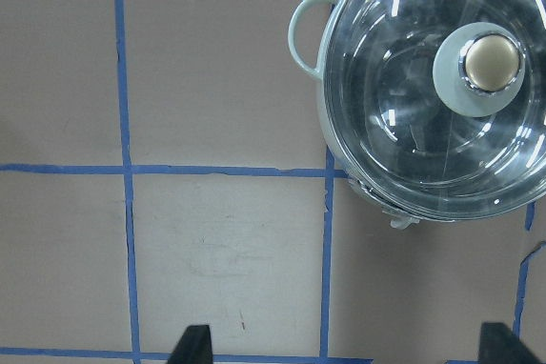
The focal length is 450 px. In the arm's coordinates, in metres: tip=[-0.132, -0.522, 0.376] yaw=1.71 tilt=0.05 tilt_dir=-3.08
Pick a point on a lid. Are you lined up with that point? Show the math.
Lid: at (467, 104)
Spot straight below the gripper: (328, 211)
Error right in the picture ≈ 0.102 m
Error up in the picture ≈ 0.101 m
Picture right, in the arm's axes = (cos(yaw), sin(yaw)) = (cos(1.71), sin(1.71)) = (-0.139, 0.990)
Picture up, in the arm's axes = (-sin(yaw), cos(yaw)) = (-0.990, -0.139)
Move = error right · picture right + error up · picture up = 0.102 · (-0.139, 0.990) + 0.101 · (-0.990, -0.139) = (-0.114, 0.087) m
Goal = tip + move = (-0.132, -0.522) + (-0.114, 0.087) = (-0.246, -0.435) m
Length of the move = √((-0.114)² + 0.087²) = 0.143 m
Lined up (within 0.02 m)? 0.143 ≥ 0.02, so no
